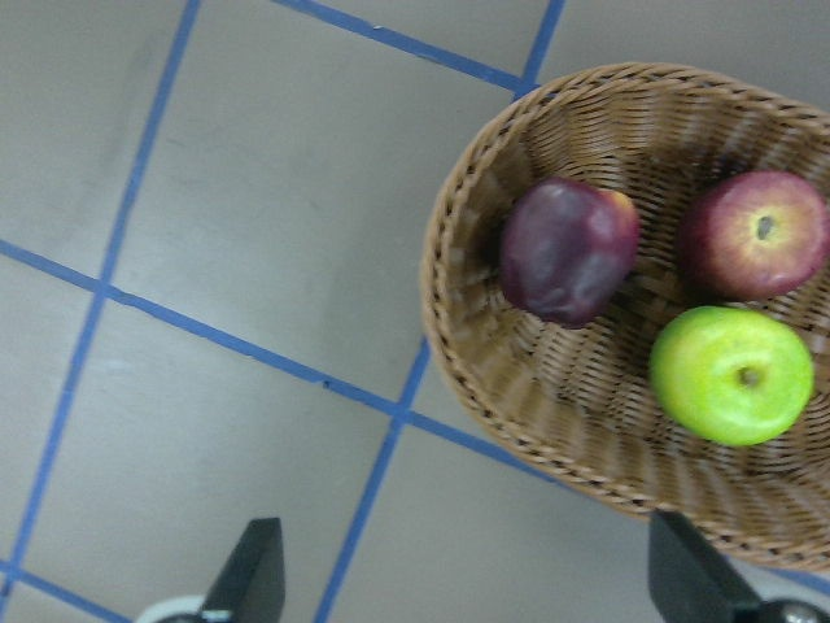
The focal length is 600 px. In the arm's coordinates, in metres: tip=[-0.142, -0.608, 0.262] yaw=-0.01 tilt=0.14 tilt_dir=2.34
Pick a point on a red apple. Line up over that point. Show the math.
Red apple: at (754, 239)
Where the gripper would land: (472, 407)
Gap right in the picture ≈ 0.149 m
Gap up in the picture ≈ 0.090 m
Picture right, in the arm's axes = (cos(yaw), sin(yaw)) = (cos(-0.01), sin(-0.01)) = (1.000, -0.010)
Picture up, in the arm's axes = (-sin(yaw), cos(yaw)) = (0.010, 1.000)
Move = gap right * picture right + gap up * picture up = 0.149 * (1.000, -0.010) + 0.090 * (0.010, 1.000) = (0.150, 0.089) m
New position = tip + move = (-0.142, -0.608) + (0.150, 0.089) = (0.008, -0.519) m
Distance to move = sqrt(0.150^2 + 0.089^2) = 0.174 m
Already lined up (within 0.02 m)? 0.174 >= 0.02, so no
